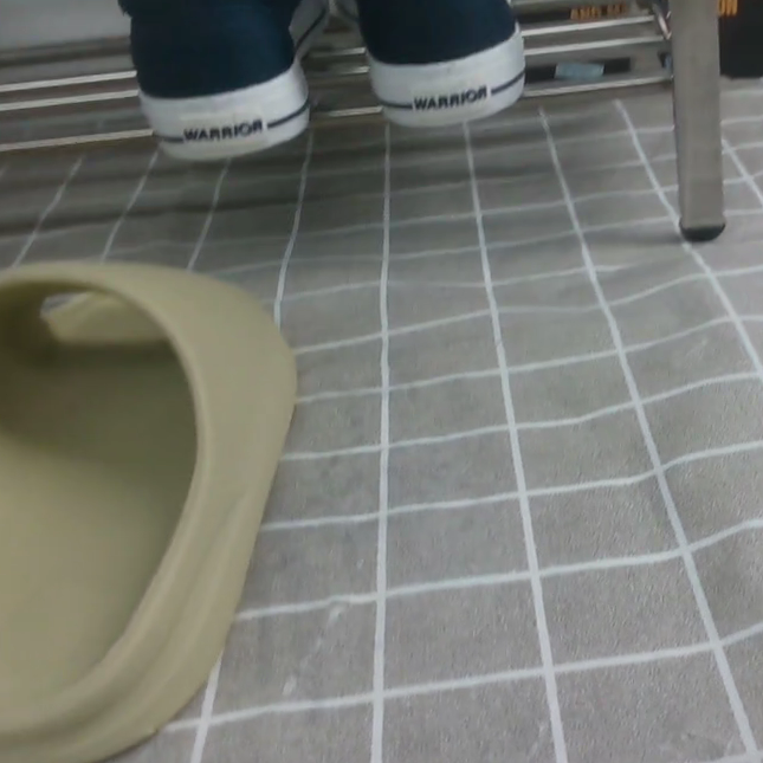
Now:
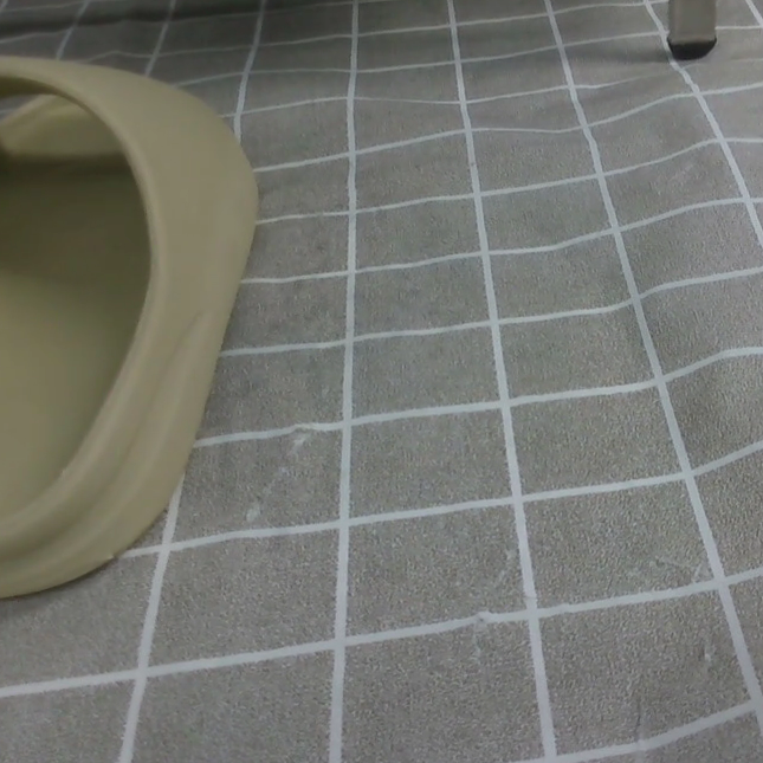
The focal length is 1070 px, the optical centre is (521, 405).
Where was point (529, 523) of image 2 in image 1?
[560, 694]
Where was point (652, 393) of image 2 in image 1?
[678, 562]
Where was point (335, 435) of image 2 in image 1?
[369, 607]
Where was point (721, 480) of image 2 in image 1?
[749, 651]
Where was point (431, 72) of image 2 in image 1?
[458, 257]
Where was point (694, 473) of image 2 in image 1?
[723, 643]
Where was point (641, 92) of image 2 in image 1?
[657, 273]
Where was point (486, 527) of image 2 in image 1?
[518, 698]
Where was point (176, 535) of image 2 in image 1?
[215, 708]
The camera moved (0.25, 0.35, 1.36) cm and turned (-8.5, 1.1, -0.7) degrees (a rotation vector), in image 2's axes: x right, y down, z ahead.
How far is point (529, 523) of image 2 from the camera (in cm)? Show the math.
In image 1: (560, 694)
Lens distortion: small
With the camera's turn undone = (560, 694) rotated by (8.5, -1.1, 0.7) degrees = (536, 529)
Parallax in x = 536 - 529 = 7 px, too small to triangulate
Depth ≈ 29.5 cm
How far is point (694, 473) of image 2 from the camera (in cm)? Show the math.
In image 1: (723, 643)
Lens distortion: small
With the camera's turn undone = (723, 643) rotated by (8.5, -1.1, 0.7) degrees = (696, 482)
Parallax in y = 482 - 473 = 9 px, too small to triangulate
Depth ≈ 30.2 cm
